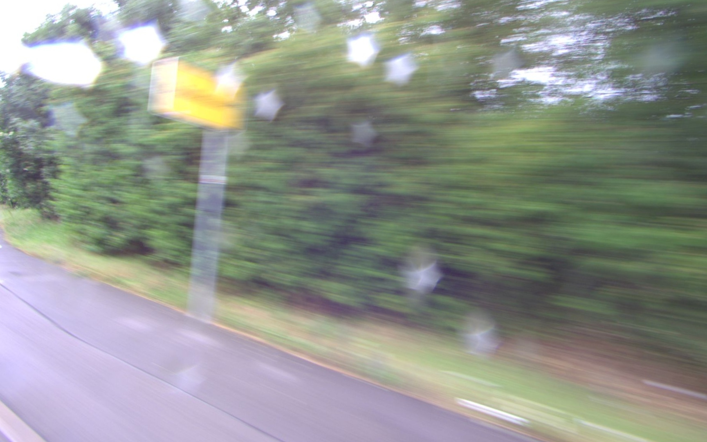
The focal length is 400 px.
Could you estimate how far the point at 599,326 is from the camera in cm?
436

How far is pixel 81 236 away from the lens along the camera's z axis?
875cm

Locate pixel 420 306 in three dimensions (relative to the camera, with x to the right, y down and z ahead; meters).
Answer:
(0.91, 1.12, 5.43)

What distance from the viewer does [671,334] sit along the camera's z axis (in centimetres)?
431

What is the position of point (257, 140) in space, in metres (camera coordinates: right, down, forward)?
(-1.28, -1.02, 5.39)

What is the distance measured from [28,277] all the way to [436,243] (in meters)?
6.54

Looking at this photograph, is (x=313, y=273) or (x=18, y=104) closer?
(x=313, y=273)

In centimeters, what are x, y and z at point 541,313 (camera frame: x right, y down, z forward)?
(230, 109, 494)

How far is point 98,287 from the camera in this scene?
6215 mm

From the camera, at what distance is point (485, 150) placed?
14.3 ft

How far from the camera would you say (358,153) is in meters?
5.52

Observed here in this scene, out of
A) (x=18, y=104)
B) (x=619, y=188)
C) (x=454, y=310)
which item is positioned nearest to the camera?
(x=619, y=188)

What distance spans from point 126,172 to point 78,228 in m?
2.85

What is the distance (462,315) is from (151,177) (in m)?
5.42

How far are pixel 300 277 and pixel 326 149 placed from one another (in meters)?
1.66

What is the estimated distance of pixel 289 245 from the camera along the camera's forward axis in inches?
211

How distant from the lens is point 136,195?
7.16 metres

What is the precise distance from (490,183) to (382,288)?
1764 mm

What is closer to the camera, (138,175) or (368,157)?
(368,157)

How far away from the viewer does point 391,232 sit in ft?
15.9

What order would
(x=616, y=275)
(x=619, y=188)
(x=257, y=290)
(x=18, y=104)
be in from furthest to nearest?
(x=18, y=104), (x=257, y=290), (x=619, y=188), (x=616, y=275)

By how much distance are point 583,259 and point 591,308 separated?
92 cm

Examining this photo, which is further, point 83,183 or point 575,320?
point 83,183
